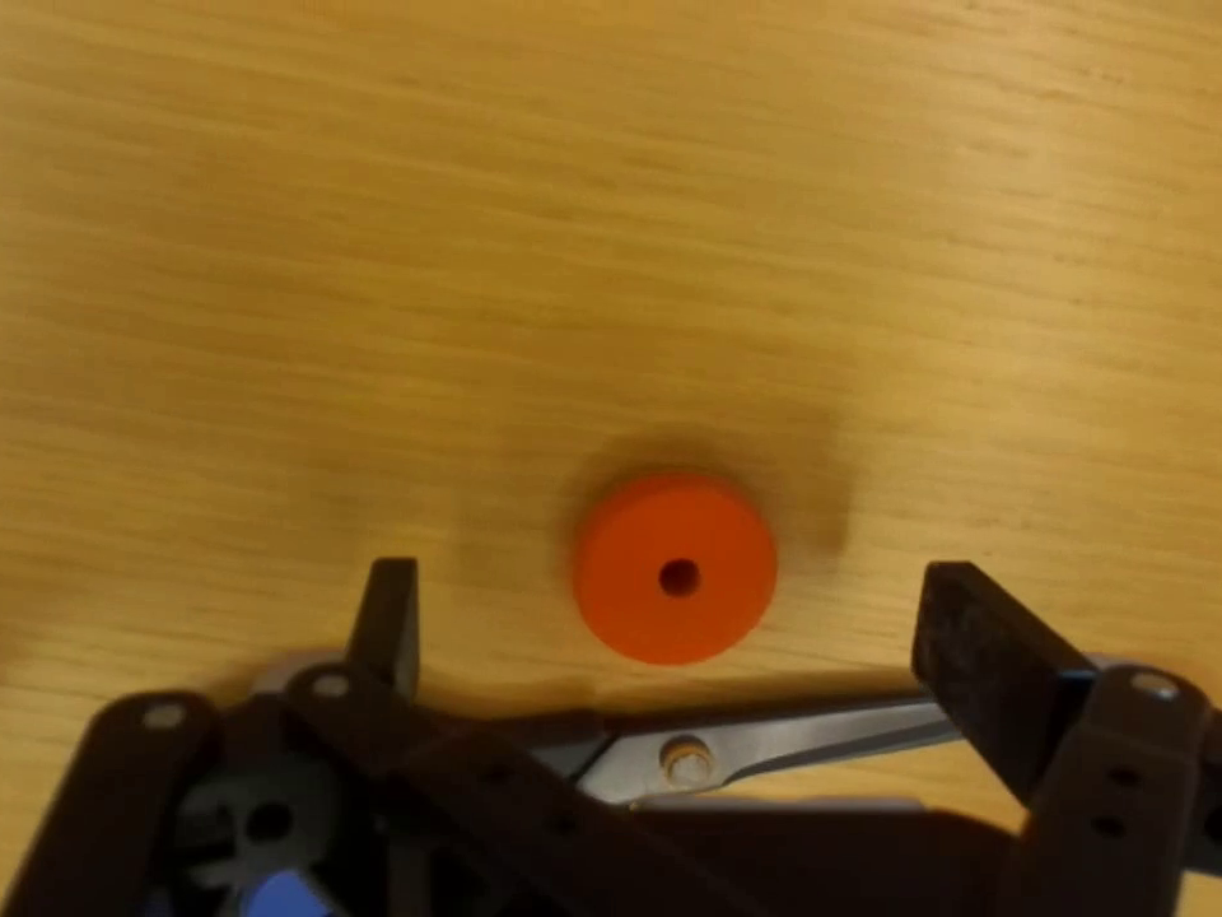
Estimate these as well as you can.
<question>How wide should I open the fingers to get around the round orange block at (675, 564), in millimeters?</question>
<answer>About 36 mm</answer>
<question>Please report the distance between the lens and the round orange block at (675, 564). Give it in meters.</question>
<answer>About 0.171 m</answer>
